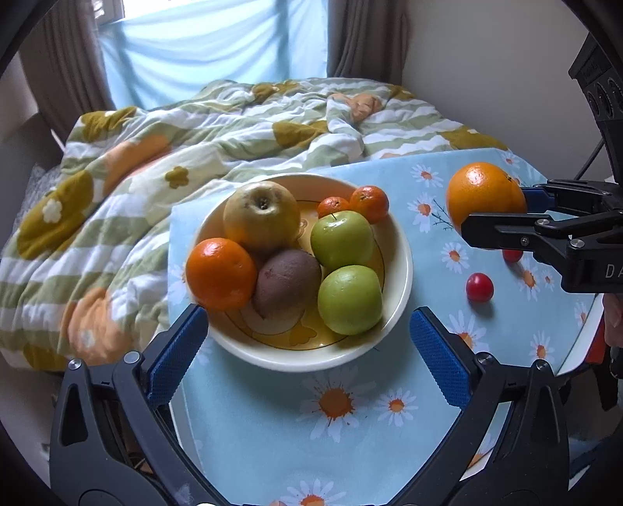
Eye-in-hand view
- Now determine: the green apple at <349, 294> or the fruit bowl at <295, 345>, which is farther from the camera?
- The fruit bowl is more distant.
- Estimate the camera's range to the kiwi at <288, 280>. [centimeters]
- Depth: 17.7 centimeters.
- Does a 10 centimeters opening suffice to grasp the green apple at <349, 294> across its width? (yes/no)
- yes
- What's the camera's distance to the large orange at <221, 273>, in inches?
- It's about 6.3 inches away.
